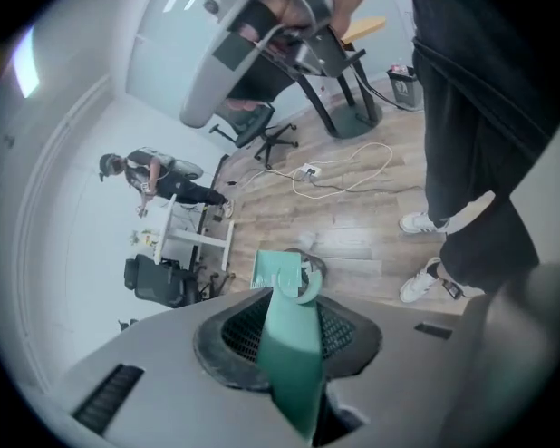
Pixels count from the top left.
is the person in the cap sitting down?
no, they're standing
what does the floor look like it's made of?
wood or wood-look planks
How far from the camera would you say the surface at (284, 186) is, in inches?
roughly 51.6 inches
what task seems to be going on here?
the gripper seems to be handling or reaching for a green plastic dustpan-like thing near the floor.
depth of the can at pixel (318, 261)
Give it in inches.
roughly 32.4 inches
